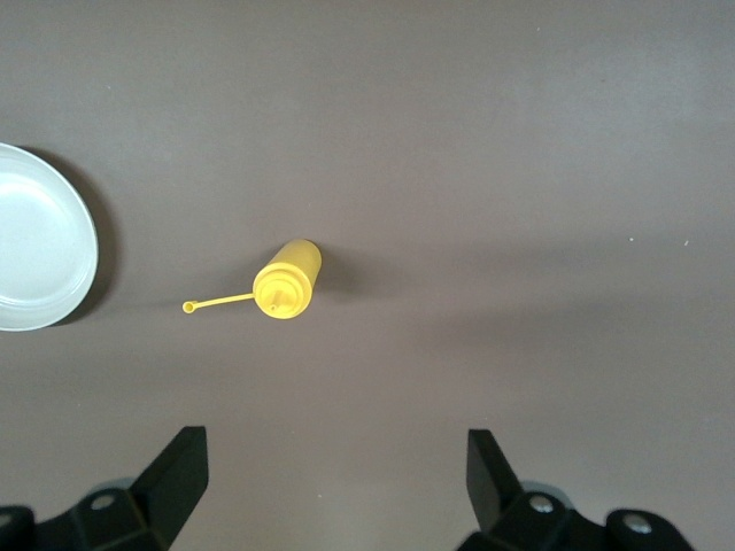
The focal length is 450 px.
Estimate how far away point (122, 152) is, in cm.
46.8
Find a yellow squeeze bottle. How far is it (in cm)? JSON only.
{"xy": [284, 284], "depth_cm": 35.0}
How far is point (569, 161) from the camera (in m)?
0.481
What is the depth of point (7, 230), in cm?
47.4
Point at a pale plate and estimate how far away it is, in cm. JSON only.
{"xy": [47, 226], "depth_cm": 47.4}
